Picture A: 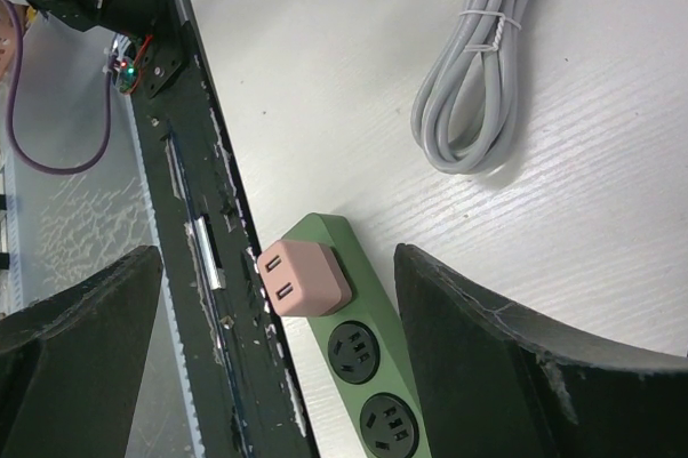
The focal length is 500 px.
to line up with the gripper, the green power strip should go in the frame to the left.
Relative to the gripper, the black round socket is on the right.
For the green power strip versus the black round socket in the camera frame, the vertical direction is up.
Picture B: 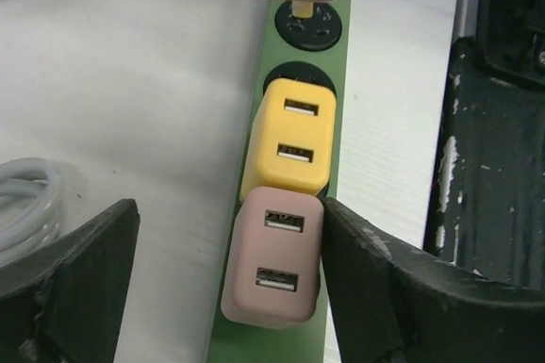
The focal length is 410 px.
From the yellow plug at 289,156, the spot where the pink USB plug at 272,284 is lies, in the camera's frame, 0.7 centimeters to the left, 3.7 centimeters down and 1.8 centimeters back.
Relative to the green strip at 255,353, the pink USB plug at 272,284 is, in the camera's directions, 0.3 centimeters to the right, 3.8 centimeters up and 3.5 centimeters back.
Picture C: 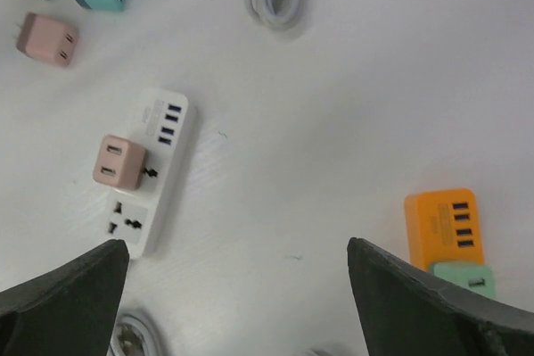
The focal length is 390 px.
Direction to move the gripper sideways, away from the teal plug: left.
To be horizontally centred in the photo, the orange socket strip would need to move left.
